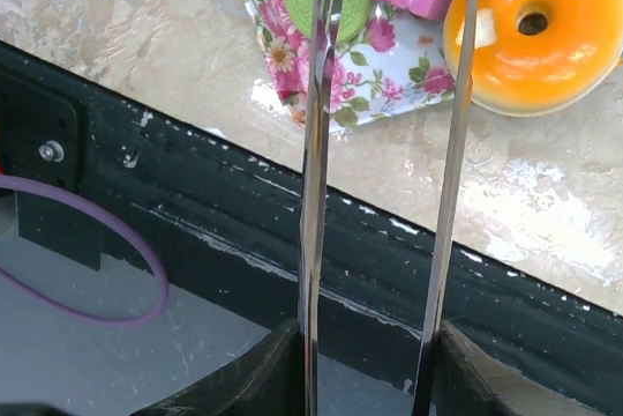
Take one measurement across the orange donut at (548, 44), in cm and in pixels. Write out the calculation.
Actual span ≈ 5.4 cm
Edge pixels: (474, 54), (620, 54)
Span in the image = 620 - 474 = 146 px
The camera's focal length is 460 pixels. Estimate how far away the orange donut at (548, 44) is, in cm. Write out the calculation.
Distance from the camera = focal length * actual span / span in the image = 460 * 5.4 / 146 = 17.0 cm
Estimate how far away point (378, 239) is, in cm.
27.2
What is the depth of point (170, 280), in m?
0.315
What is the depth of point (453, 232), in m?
0.263
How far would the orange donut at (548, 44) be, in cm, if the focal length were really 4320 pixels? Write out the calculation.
Distance from the camera = focal length * actual span / span in the image = 4320 * 5.4 / 146 = 159.8 cm
